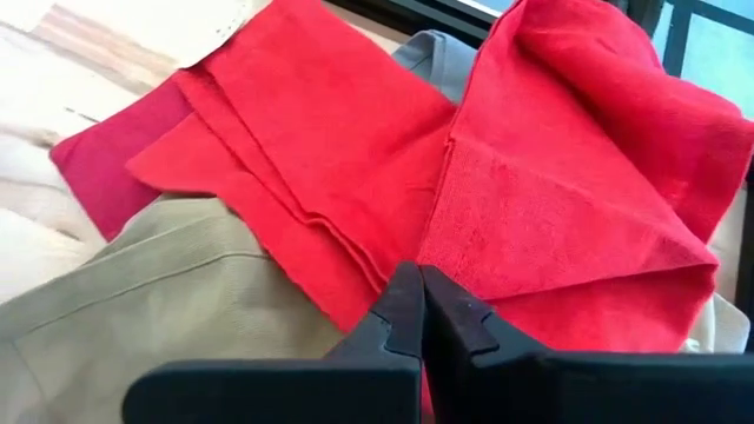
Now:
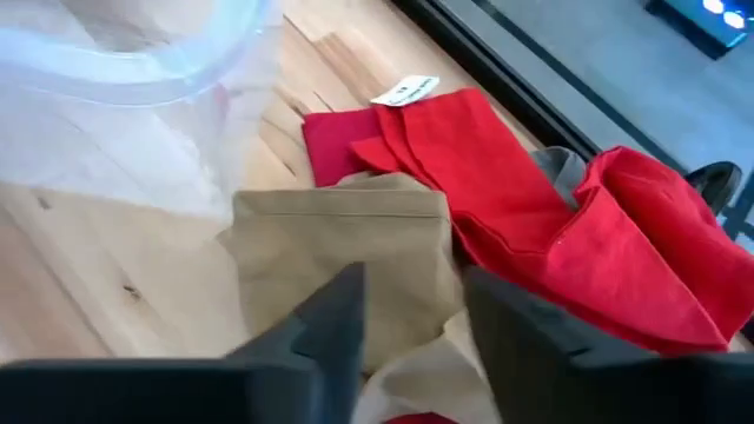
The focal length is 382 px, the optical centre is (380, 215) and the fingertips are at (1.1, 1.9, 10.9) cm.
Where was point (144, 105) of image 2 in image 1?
out of view
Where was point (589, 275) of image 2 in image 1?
[497, 225]
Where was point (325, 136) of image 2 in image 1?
[93, 164]
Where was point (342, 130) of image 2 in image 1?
[115, 144]
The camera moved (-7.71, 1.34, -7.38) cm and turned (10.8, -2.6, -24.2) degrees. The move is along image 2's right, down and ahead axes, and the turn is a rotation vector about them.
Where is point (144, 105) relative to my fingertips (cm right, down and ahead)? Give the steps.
In image 1: out of view, so can't triangulate
Estimated depth ≈ 11.2 cm
Right of the camera = (x − centre x) × depth ÷ focal length = (144 − 380) × 11.2 ÷ 382 = -6.9 cm
Down from the camera = (y − centre y) × depth ÷ focal length = (105 − 215) × 11.2 ÷ 382 = -3.2 cm
Offset = (right, down, depth) − fingertips = (-6.9, -3.2, 11.2) − (1.1, 1.9, 10.9) = (-8.0, -5.1, 0.3) cm
If I closed now, would that point be between the fingertips? no
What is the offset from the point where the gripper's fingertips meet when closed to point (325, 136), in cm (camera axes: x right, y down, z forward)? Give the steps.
In image 1: (93, 164)
Lens distortion: small
With the camera's turn undone = (93, 164) rotated by (-10.8, 2.6, 24.2) degrees = (156, 132)
Parallax in x = 156 − 325 = -169 px
Pixels from centre = 156 − 380 = -224 px
Depth = (focal length × move right − pixels from centre × move ahead) ÷ parallax = (382 × (-7.71) − (-224) × (-7.38)) ÷ (-169) = (-2945.22 − 1653.12) ÷ (-169) = -4598.34 ÷ (-169) = 27.2 cm
Right of the camera = (x − centre x) × depth ÷ focal length = (325 − 380) × 27.2 ÷ 382 = -3.9 cm
Down from the camera = (y − centre y) × depth ÷ focal length = (136 − 215) × 27.2 ÷ 382 = -5.6 cm
Offset = (right, down, depth) − fingertips = (-3.9, -5.6, 27.2) − (1.1, 1.9, 10.9) = (-5.0, -7.5, 16.3) cm
If I closed now, would that point be between the fingertips? no
